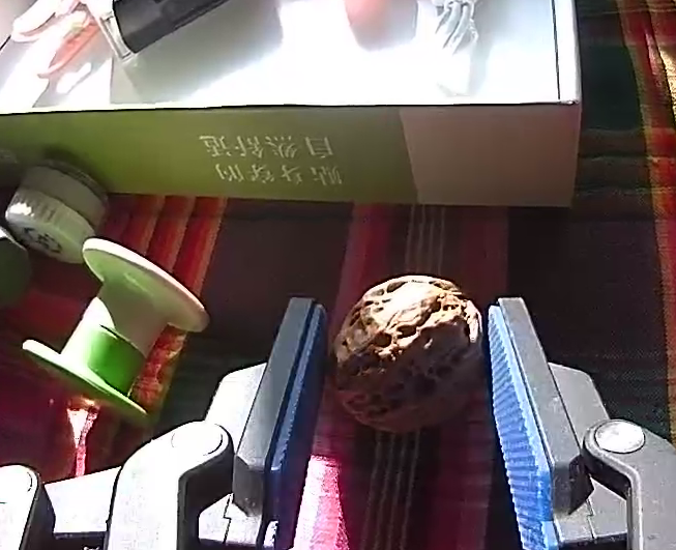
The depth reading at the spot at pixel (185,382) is 150 mm.
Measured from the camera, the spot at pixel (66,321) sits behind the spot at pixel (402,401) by 52 mm.
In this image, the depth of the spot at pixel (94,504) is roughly 79 mm.
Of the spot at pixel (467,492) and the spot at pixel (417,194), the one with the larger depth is the spot at pixel (417,194).
